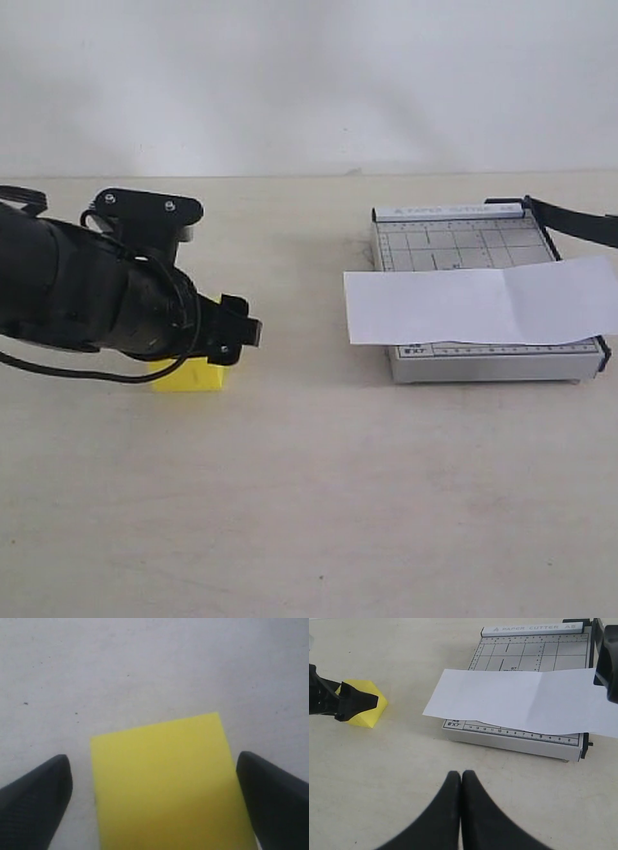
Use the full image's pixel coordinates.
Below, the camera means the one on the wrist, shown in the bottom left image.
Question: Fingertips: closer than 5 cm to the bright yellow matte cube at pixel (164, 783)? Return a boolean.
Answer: true

